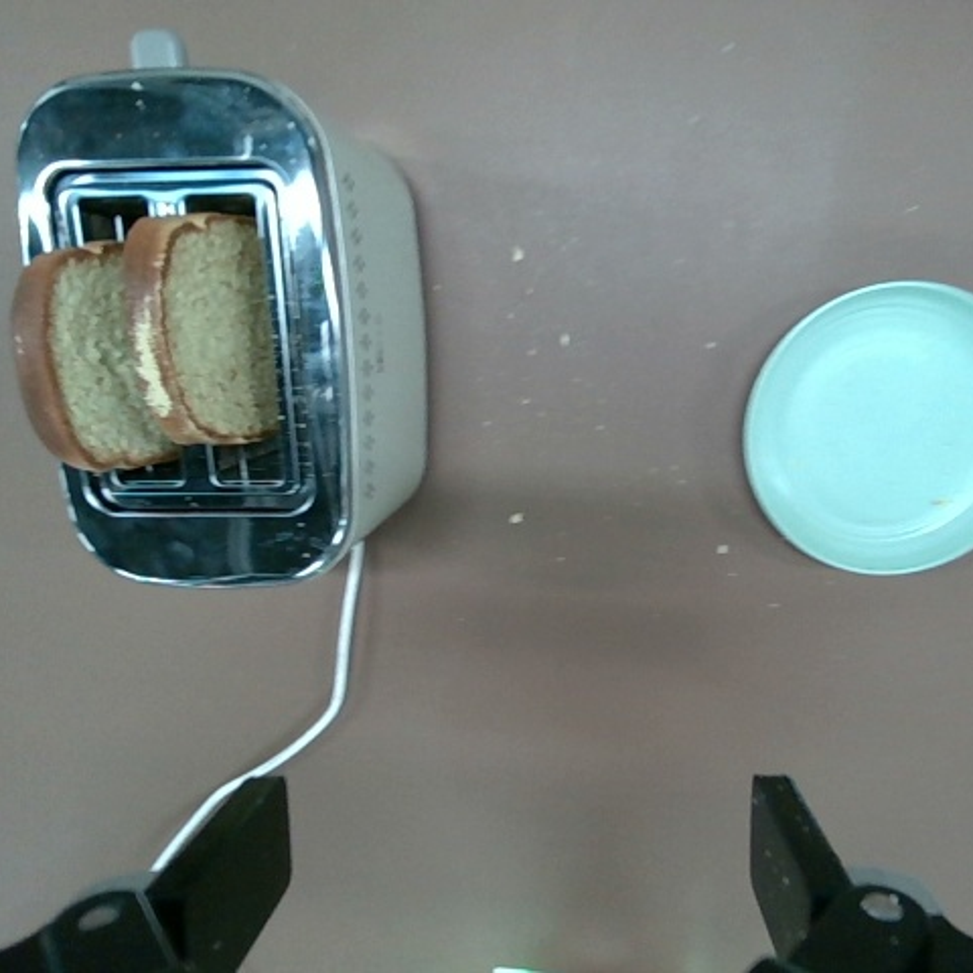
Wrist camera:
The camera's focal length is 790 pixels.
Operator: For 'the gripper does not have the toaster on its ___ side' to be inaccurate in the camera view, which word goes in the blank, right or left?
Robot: left
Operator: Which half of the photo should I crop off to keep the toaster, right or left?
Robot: right
